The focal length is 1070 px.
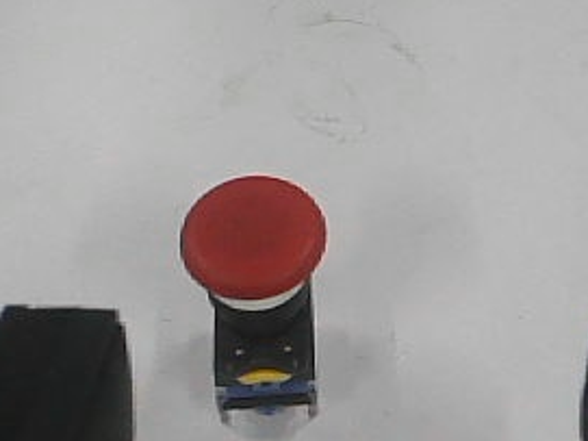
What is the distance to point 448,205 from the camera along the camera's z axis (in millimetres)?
377

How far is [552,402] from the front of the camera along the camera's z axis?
32.8 cm

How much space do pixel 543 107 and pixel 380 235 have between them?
88 mm

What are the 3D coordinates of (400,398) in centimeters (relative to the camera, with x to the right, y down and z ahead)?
(3.2, 5.3, 33.2)

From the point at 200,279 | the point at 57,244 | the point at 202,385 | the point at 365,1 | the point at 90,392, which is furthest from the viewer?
the point at 365,1

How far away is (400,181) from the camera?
1.260ft

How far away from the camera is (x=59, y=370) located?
0.335ft

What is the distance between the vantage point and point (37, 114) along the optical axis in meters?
0.41

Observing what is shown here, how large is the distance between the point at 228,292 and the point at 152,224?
10.4 cm

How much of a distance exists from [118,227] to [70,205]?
20 millimetres

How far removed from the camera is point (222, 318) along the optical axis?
29.8cm

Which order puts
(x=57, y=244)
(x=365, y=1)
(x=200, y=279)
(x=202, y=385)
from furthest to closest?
(x=365, y=1)
(x=57, y=244)
(x=202, y=385)
(x=200, y=279)

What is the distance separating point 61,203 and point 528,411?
0.17 metres

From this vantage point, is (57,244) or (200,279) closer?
(200,279)

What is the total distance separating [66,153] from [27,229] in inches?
1.35

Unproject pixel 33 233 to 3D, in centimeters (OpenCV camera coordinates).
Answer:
(-8.8, 0.4, 37.4)

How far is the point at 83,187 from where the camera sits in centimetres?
38.6

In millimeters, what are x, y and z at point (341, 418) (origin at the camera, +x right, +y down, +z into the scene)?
(14, 58, 329)

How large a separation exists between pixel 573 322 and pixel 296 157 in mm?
115

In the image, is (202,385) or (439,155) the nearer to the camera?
(202,385)

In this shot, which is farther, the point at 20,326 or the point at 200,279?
the point at 200,279

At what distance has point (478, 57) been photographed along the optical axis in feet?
1.38

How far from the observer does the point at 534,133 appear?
1.298 feet
